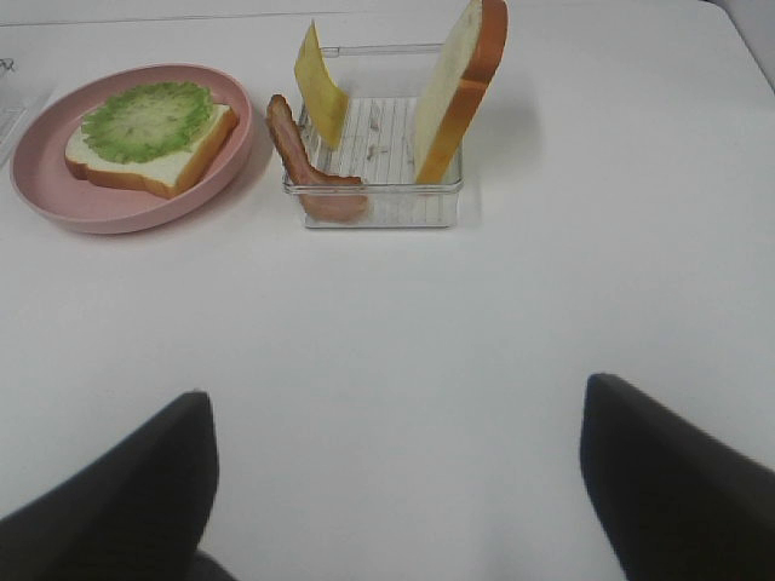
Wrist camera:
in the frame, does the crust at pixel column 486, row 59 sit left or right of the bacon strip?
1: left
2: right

2

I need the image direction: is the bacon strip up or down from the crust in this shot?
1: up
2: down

2

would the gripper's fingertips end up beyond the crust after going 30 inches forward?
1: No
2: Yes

2

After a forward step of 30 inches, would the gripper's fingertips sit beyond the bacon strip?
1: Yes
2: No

1

